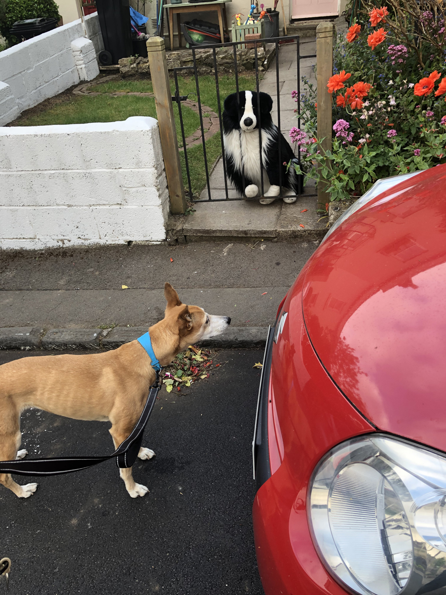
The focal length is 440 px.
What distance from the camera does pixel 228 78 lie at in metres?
9.86

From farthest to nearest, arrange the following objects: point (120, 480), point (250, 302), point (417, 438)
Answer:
point (250, 302)
point (120, 480)
point (417, 438)

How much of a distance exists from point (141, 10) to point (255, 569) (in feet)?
46.1

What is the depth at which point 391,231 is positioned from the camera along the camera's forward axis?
1752 millimetres

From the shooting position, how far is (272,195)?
4.99 metres

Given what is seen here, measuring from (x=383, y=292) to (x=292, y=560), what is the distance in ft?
2.84

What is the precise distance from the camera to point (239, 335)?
357cm

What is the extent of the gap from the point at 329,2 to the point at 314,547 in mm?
14106

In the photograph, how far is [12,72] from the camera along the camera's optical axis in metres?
8.50

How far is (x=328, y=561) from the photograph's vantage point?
3.93ft

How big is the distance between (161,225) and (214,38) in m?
9.23

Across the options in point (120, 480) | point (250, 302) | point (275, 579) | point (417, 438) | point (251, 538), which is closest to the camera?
point (417, 438)

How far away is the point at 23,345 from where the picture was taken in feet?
12.6

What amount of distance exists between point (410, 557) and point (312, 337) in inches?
26.6

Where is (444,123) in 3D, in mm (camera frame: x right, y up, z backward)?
(1904, 1498, -3771)

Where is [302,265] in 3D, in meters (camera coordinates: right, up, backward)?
(0.77, 0.31, -4.27)

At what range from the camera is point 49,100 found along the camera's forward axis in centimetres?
959

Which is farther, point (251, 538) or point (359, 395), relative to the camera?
point (251, 538)

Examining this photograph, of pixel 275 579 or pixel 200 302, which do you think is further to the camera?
pixel 200 302

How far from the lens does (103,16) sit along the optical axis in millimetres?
10805

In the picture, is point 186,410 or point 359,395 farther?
point 186,410

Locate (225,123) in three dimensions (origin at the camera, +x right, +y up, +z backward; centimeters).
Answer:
(3, 187, -473)

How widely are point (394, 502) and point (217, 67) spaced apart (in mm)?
10943
